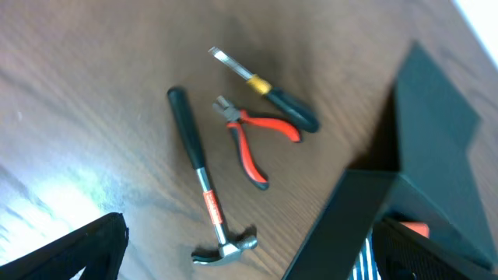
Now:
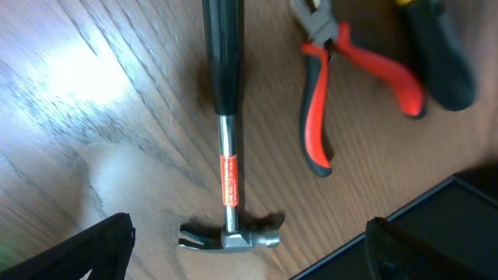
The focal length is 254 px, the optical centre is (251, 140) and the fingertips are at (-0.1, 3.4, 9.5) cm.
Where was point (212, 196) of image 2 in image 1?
[206, 225]
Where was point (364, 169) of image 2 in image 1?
[290, 181]
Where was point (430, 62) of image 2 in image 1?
[289, 114]
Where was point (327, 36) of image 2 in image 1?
[237, 117]
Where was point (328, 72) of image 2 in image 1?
[244, 132]
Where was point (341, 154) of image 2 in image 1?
[272, 175]
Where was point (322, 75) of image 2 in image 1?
[241, 134]
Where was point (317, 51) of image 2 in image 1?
[234, 124]
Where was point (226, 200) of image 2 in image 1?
[214, 220]
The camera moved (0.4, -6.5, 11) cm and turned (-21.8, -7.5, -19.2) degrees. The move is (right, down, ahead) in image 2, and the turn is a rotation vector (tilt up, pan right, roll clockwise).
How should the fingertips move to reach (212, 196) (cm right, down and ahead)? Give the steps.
Same point in image 1: (206, 225)
Lens distortion: small
Without the rotation = (206, 225) rotated by (21.8, 7.5, 19.2) degrees = (232, 114)
Parallax in y = 114 - 196 = -82 px
Pixels from centre = 114 - 140 = -26 px
Depth = (focal length * move down - pixels from centre * move ahead) / parallax = (254 * (-6.5) - (-26) * 11) / (-82) = (-1651 - (-286)) / (-82) = -1365 / (-82) = 16.6 cm
Right of the camera = (x - centre x) * depth / focal length = (212 - 251) * 16.6 / 254 = -2.5 cm
Down from the camera = (y - centre y) * depth / focal length = (196 - 140) * 16.6 / 254 = 3.7 cm
From the fingertips = (right, down, depth) - fingertips = (-2.5, 3.7, 16.6) - (-0.1, 3.4, 9.5) = (-2.4, 0.3, 7.1) cm
Would the fingertips close on that exact spot? no
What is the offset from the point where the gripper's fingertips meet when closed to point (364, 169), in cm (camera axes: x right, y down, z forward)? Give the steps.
Same point in image 1: (290, 181)
Lens distortion: small
Without the rotation = (290, 181) rotated by (21.8, 7.5, 19.2) degrees = (325, 101)
Parallax in y = 101 - 169 = -68 px
Pixels from centre = 101 - 140 = -39 px
Depth = (focal length * move down - pixels from centre * move ahead) / parallax = (254 * (-6.5) - (-39) * 11) / (-68) = (-1651 - (-429)) / (-68) = -1222 / (-68) = 18.0 cm
Right of the camera = (x - centre x) * depth / focal length = (364 - 251) * 18.0 / 254 = 8.0 cm
Down from the camera = (y - centre y) * depth / focal length = (169 - 140) * 18.0 / 254 = 2.1 cm
From the fingertips = (right, down, depth) - fingertips = (8.0, 2.1, 18.0) - (-0.1, 3.4, 9.5) = (8.1, -1.3, 8.5) cm
Would the fingertips close on that exact spot? no
